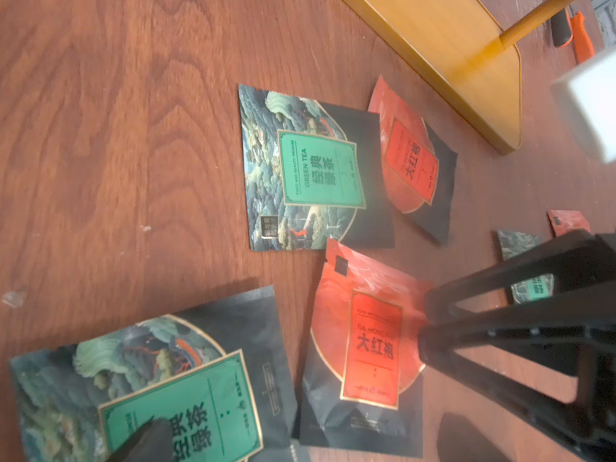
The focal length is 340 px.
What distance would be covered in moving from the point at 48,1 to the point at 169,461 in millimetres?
165

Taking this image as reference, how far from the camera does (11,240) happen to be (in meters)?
0.11

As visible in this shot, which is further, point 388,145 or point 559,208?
point 559,208

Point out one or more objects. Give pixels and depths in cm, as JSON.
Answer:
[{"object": "green-fronted square sachet", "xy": [156, 397], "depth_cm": 11.9}]

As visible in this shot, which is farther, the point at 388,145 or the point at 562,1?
the point at 562,1

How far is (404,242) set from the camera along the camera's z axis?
0.21 meters

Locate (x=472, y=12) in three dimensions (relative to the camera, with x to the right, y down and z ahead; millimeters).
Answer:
(152, -189, 316)

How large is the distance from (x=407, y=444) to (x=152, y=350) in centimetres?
13.8

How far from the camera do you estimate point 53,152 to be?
0.12 m

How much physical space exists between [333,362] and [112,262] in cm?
10.6

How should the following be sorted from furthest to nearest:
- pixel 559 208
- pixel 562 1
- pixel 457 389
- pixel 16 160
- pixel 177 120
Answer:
pixel 559 208 → pixel 562 1 → pixel 457 389 → pixel 177 120 → pixel 16 160

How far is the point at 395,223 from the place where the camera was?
8.34 inches

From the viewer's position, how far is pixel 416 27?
0.853ft

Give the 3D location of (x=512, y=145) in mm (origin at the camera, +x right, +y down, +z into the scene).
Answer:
(180, -70, 299)

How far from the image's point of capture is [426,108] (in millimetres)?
258

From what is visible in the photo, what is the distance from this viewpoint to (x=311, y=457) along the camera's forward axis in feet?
0.49

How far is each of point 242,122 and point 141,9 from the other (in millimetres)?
63

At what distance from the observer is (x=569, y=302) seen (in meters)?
0.12
